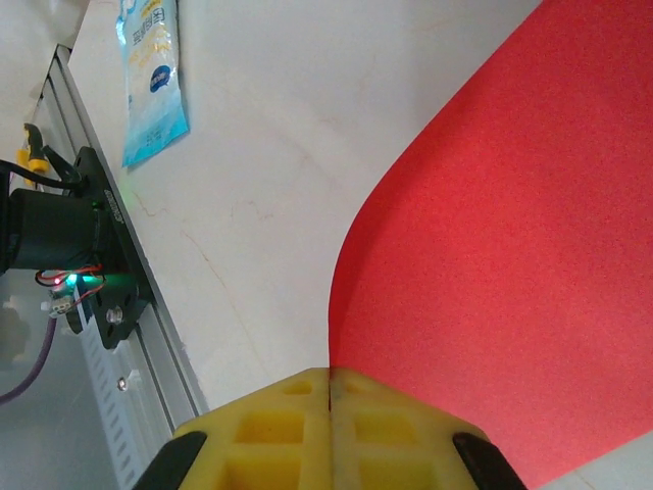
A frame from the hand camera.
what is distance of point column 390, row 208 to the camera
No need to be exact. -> Approximately 6 inches
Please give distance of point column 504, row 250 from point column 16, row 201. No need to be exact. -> Approximately 13 inches
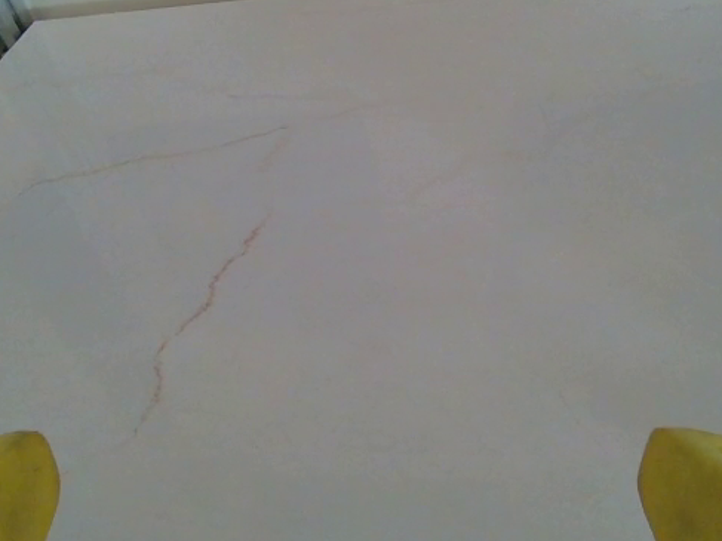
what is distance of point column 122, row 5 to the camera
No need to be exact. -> Approximately 17 inches
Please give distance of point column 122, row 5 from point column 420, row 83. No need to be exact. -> Approximately 10 inches
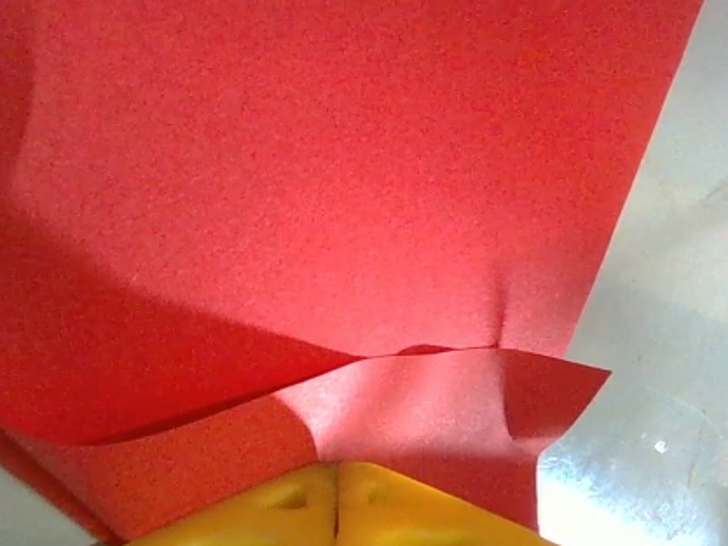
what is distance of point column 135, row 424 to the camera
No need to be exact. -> Approximately 3 inches
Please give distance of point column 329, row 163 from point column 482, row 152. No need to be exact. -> Approximately 1 inch
